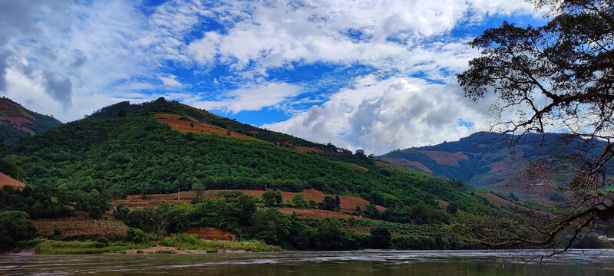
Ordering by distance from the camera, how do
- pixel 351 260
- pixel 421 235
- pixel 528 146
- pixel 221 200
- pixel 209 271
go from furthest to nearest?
pixel 421 235 → pixel 221 200 → pixel 351 260 → pixel 209 271 → pixel 528 146

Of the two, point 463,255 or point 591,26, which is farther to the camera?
point 463,255

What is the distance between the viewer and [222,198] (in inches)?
2650

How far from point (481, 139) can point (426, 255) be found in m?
44.2

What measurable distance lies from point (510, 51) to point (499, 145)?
284cm

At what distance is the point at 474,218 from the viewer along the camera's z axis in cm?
1580

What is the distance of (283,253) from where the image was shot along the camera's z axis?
180 ft

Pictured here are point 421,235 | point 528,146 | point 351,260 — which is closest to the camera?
point 528,146

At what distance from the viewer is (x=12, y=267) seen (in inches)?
1010

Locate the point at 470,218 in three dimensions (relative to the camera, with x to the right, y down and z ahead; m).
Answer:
(7.26, 3.55, 16.62)

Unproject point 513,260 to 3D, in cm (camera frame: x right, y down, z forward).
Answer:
(560, 332, 1016)

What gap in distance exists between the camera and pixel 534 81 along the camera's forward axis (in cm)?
1059

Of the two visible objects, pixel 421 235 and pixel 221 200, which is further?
pixel 421 235

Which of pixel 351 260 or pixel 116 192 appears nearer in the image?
pixel 351 260

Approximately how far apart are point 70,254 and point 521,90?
46.3 meters

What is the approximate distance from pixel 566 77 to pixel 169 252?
46545 mm

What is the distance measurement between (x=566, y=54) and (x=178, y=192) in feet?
240

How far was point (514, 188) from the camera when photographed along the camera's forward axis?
11.8 meters

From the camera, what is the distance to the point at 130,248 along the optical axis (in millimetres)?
46562

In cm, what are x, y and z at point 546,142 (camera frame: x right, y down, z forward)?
(683, 14, 1072)

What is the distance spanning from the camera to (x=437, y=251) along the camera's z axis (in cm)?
6406

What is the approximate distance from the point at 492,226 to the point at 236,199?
58.7m

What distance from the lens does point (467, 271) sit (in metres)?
29.1
